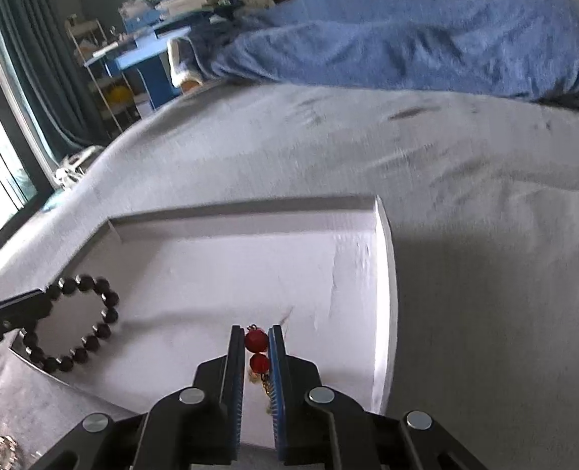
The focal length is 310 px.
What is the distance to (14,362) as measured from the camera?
8.01 inches

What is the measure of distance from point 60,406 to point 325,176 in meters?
0.353

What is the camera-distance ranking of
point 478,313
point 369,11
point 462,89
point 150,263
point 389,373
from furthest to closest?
1. point 369,11
2. point 462,89
3. point 150,263
4. point 478,313
5. point 389,373

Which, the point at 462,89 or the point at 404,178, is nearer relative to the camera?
the point at 404,178

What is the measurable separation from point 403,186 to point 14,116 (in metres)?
2.219

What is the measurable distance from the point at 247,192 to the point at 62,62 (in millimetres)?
2013

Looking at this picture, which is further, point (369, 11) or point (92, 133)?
point (92, 133)

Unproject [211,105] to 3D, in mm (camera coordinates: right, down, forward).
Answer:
(-199, -353, 768)

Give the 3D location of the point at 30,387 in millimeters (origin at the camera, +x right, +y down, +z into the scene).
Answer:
(-229, 133, 180)

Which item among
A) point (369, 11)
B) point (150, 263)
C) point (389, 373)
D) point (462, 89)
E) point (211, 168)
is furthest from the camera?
point (369, 11)

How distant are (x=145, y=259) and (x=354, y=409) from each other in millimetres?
276

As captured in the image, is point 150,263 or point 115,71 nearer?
point 150,263

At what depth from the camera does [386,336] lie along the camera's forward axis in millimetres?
149

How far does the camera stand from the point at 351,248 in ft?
0.802

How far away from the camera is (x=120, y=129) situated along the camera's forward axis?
73.47 inches

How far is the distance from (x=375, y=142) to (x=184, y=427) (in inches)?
16.24

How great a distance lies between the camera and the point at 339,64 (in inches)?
29.67

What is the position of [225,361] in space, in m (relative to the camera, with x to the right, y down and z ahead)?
(-0.020, 0.041, 0.093)

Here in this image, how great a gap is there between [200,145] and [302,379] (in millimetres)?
522

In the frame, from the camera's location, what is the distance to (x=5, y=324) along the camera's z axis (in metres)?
0.130

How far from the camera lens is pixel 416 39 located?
2.123 ft

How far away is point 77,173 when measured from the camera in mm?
1317

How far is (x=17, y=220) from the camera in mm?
1472
